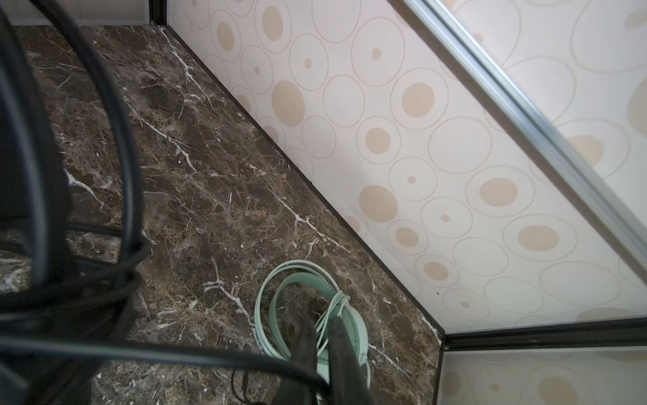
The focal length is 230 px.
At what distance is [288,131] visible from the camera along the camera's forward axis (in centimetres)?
62.0

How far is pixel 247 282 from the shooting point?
1.396 feet

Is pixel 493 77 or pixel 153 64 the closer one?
pixel 493 77

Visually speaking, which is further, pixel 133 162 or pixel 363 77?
pixel 363 77

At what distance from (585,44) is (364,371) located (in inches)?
23.61

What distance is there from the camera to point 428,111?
1.396 ft

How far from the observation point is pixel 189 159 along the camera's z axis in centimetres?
47.6

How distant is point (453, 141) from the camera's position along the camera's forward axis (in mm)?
428

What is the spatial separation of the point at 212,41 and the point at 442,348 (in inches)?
39.20

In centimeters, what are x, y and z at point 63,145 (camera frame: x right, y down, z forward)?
(-42.9, -8.5, 37.5)

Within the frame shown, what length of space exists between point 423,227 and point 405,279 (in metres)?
0.182

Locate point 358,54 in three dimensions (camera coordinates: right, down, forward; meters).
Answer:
(0.068, -0.265, 0.441)

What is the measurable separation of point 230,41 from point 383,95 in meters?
0.416

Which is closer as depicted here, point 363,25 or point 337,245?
point 363,25

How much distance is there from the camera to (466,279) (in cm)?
55.3

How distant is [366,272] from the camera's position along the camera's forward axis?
58.7 centimetres

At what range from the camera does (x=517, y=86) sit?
1.118ft

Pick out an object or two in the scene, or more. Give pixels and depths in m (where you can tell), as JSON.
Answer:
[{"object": "mint-green headphones", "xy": [356, 326], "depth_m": 0.390}, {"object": "black cord", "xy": [175, 350]}]
